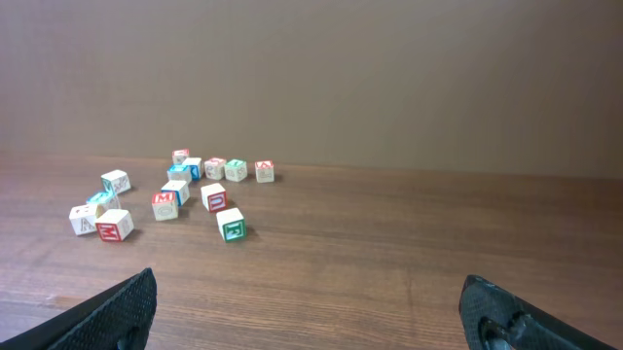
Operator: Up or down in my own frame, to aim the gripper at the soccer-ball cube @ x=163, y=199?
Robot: down
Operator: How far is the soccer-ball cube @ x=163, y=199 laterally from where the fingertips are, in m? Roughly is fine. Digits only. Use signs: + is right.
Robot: -0.21
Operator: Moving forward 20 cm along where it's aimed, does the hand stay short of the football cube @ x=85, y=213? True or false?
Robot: true
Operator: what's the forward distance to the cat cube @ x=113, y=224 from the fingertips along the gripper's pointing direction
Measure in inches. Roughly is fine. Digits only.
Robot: 11
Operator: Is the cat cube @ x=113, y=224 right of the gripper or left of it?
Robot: left
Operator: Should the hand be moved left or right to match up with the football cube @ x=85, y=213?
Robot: left
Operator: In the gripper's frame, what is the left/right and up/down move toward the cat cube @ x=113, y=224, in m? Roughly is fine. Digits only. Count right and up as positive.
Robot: [-0.25, -0.16]
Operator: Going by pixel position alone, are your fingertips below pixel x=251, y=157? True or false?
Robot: true
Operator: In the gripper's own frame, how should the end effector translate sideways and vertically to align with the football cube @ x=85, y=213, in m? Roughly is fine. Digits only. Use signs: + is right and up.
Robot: [-0.30, -0.15]
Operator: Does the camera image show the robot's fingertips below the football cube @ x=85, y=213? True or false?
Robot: true
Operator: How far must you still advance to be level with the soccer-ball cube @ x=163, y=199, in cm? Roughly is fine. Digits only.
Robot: 33
